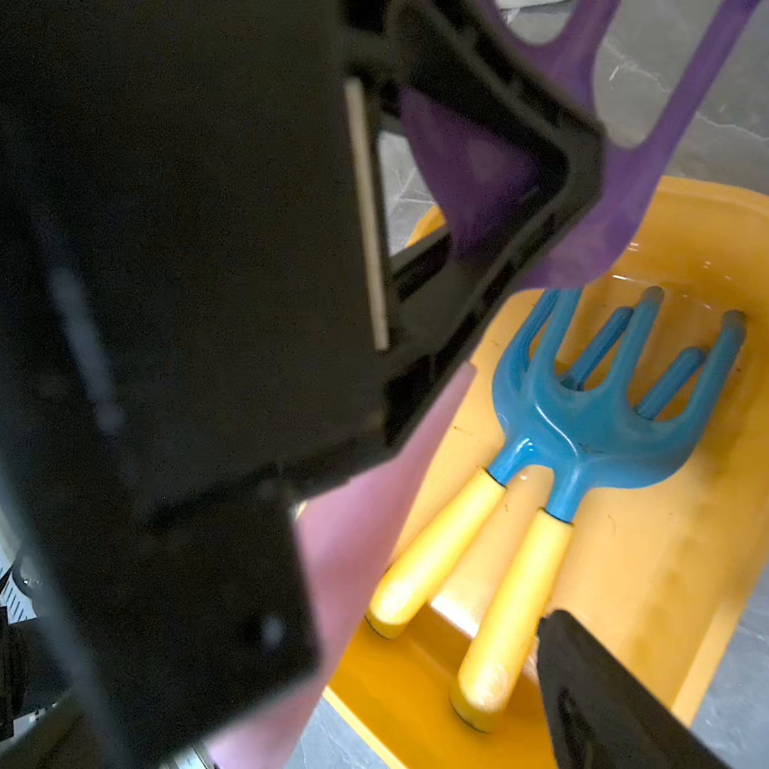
**The handle @ (430,556) width? No need to be exact. Write numbers in words.**
Two centimetres

**Depth reading at the handle @ (430,556)? No need to be exact. Write numbers in words.**
Twenty-three centimetres

**Tell me the actual length of the handle @ (430,556). No need to be exact. Write numbers in words.**
Ten centimetres

